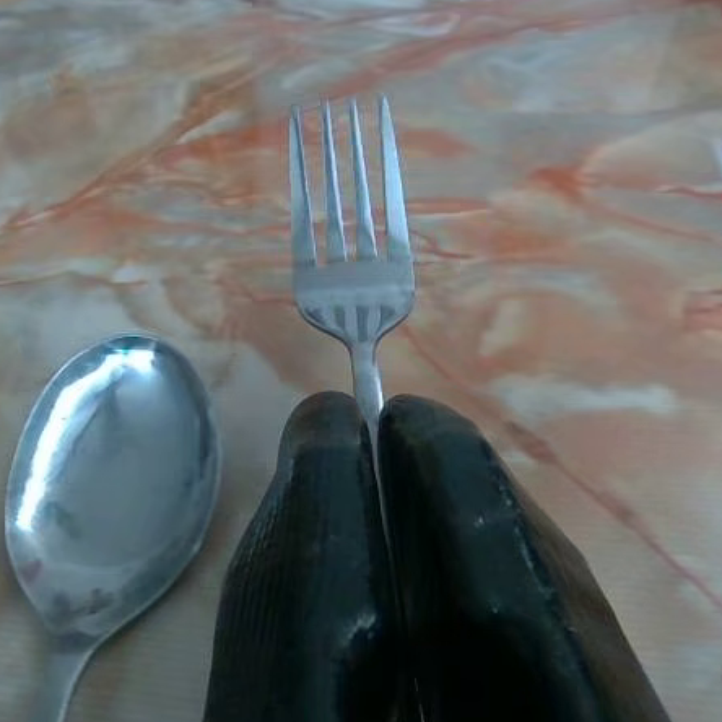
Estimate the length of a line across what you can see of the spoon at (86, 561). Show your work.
Physical size ≈ 7.8 cm
Opposite edges: (35, 717), (160, 342)
Size in pixels = √((160 - 35)² + (717 - 342)²) = 395 px
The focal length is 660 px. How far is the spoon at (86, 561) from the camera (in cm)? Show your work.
Distance = focal length × physical size / size in pixels = 660 × 7.8 / 395 = 13.0 cm
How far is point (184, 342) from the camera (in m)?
0.17
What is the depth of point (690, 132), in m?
0.21
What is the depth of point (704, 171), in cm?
19.4
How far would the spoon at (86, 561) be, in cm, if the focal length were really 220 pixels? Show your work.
Distance = focal length × physical size / size in pixels = 220 × 7.8 / 395 = 4.3 cm
